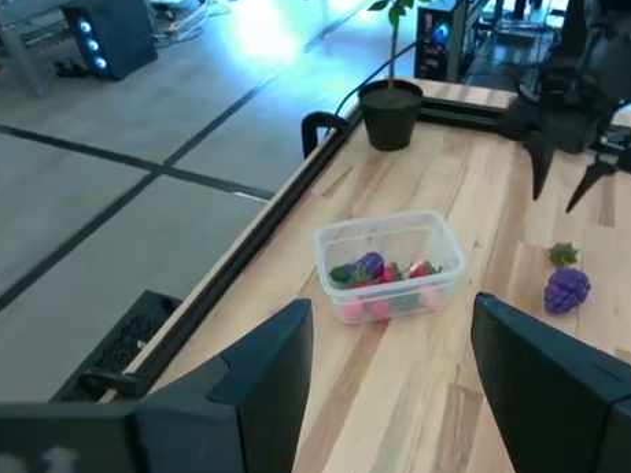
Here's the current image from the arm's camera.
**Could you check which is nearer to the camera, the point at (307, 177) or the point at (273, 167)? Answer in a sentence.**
The point at (307, 177) sits closer.

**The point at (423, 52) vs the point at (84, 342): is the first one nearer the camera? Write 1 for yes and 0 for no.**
0

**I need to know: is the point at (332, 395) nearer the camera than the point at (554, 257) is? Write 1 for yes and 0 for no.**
1

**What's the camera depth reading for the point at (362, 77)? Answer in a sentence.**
It's 3.12 metres away.

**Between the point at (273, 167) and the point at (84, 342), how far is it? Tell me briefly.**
Just about 1.19 metres.

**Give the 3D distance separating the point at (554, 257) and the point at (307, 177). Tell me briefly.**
Roughly 0.42 metres in a straight line.

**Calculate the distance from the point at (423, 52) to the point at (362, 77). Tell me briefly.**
Around 0.51 metres, point to point.

